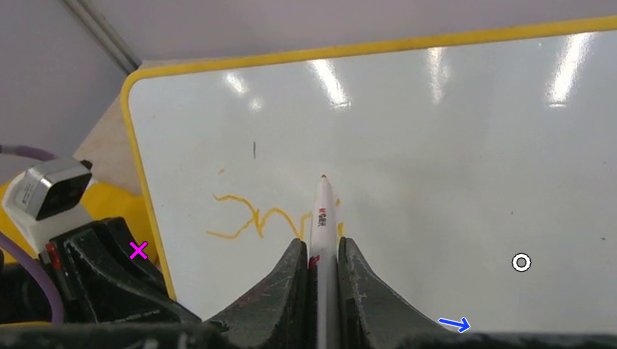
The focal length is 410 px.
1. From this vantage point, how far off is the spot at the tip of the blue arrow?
0.237 m.
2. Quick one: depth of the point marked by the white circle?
0.213 m.
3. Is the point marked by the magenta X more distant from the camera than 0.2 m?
Yep.
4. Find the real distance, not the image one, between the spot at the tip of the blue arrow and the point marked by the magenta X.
0.278 m.
